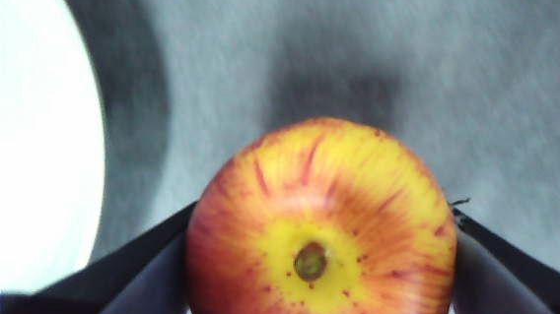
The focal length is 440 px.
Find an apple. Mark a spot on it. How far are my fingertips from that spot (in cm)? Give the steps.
Where the fingertips would meet: at (322, 214), depth ~ 13.4 cm
Apple: at (322, 228), depth ~ 9.5 cm
Forward = object depth - fingertip depth = 9.5 - 13.4 = -3.9 cm
Right of the fingertips ~ 0.0 cm
Down from the fingertips ~ -0.4 cm
Distance = sqrt(forward**2 + right**2 + down**2) = sqrt((-3.9)**2 + 0.0**2 + (-0.4)**2) = 3.9 cm
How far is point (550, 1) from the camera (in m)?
0.154
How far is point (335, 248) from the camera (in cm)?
9.5
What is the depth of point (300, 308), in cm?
9.3
